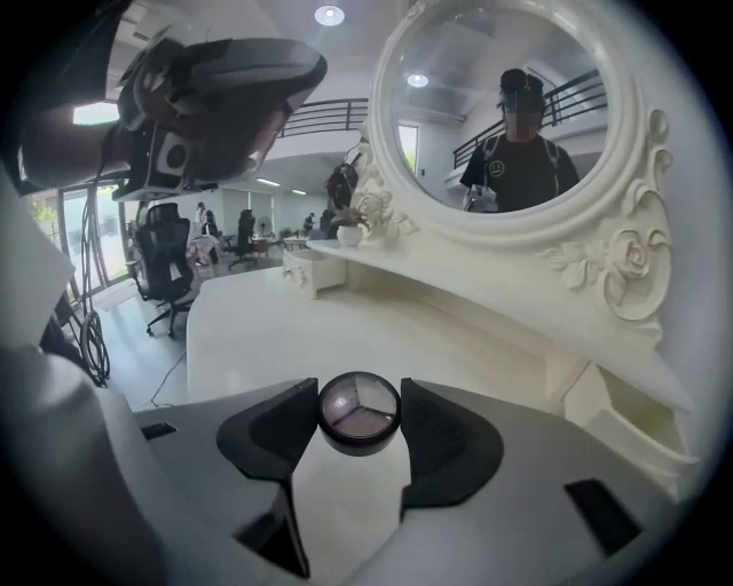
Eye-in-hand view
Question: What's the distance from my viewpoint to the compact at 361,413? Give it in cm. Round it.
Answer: 8cm

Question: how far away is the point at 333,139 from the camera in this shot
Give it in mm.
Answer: 2745mm

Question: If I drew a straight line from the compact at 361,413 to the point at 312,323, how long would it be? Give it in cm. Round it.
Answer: 20cm

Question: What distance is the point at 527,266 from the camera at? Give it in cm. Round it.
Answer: 21cm

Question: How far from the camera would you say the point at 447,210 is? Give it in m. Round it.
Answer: 0.28m

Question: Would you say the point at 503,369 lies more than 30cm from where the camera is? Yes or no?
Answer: no

